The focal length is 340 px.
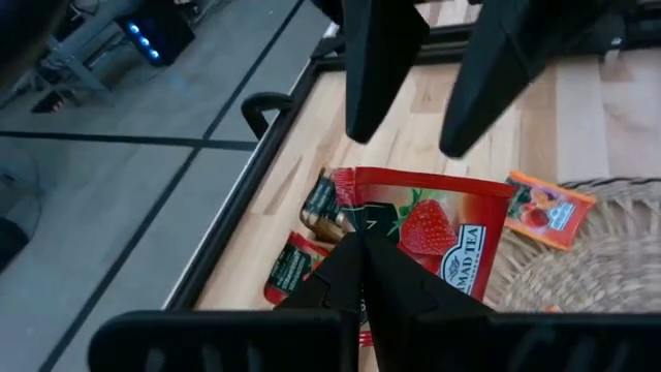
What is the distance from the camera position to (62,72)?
2.86m

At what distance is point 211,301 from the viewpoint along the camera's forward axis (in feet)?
1.26

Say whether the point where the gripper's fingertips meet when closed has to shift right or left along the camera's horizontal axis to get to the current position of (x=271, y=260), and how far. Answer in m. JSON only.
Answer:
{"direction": "left", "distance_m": 0.083}

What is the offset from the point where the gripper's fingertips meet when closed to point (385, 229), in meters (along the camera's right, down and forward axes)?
(0.008, -0.005, 0.008)

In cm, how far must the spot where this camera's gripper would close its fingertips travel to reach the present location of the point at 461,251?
4.0

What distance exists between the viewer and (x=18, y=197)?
7.701 feet

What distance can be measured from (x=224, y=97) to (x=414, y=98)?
209.5 cm

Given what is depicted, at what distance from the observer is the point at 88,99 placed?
9.951 ft

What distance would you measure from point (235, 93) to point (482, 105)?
7.849ft

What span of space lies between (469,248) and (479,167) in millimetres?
280

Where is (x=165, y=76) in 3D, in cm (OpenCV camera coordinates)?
(-141.6, -94.8, 281.5)

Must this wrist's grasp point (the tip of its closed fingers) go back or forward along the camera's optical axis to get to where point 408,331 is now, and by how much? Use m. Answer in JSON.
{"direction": "back", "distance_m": 0.049}

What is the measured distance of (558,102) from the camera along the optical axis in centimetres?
39.1

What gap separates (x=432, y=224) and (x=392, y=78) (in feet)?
0.22

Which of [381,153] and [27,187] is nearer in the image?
[381,153]

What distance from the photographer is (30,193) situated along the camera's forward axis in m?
2.33

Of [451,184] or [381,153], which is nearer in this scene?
[451,184]

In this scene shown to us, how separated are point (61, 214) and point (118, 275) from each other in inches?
33.00

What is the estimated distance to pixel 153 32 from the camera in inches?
107.07

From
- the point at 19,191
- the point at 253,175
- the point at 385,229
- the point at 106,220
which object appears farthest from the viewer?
the point at 19,191

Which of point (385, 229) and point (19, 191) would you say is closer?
point (385, 229)

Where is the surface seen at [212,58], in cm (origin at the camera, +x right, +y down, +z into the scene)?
(-100.0, -108.1, 275.8)

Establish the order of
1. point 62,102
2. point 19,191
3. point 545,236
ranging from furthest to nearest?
point 62,102
point 19,191
point 545,236

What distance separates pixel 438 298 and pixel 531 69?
0.09m

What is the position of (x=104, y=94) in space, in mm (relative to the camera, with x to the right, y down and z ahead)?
(-1907, -789, 2770)

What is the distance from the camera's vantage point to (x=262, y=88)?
2229 millimetres

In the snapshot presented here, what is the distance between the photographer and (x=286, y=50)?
2453 mm
